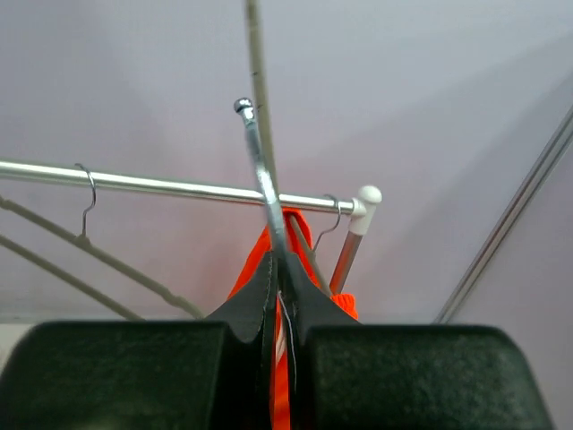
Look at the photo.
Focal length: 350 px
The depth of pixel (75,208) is 64.1 cm.
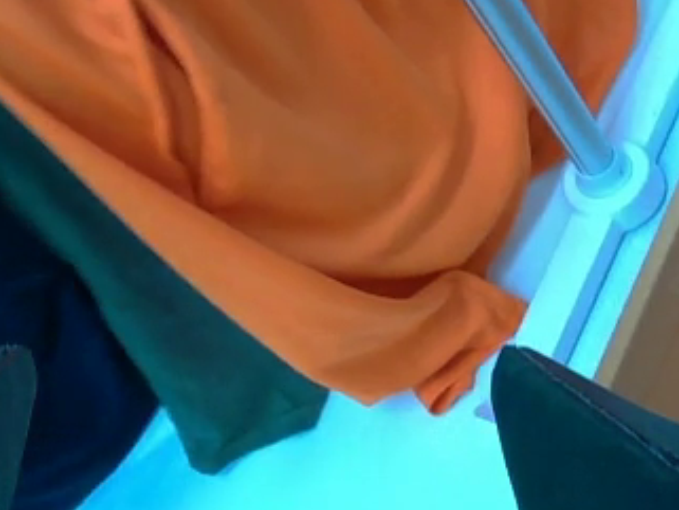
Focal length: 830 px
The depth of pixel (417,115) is 47.2 cm.
